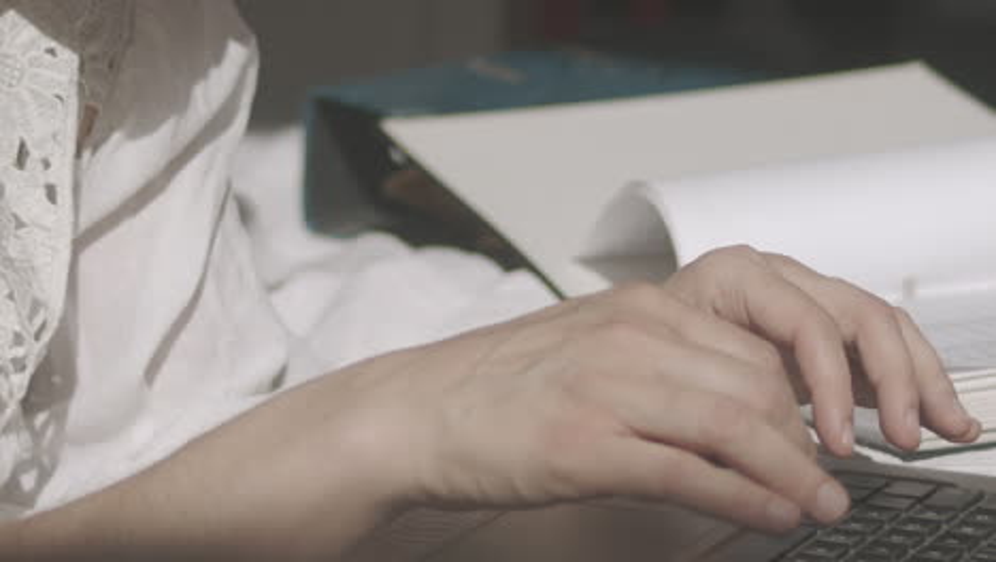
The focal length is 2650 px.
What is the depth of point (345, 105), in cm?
134.1
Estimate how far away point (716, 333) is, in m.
0.85
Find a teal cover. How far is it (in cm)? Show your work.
Pixel: (441, 94)
Opposite edges: (309, 162), (760, 77)
Size in pixels = sqrt((760 - 309)^2 + (162 - 77)^2) = 459 px
Physical size: about 24.0 cm
Distance from the camera = focal length * physical size / size in pixels = 2650 * 24.0 / 459 = 138.6 cm
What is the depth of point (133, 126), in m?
1.06
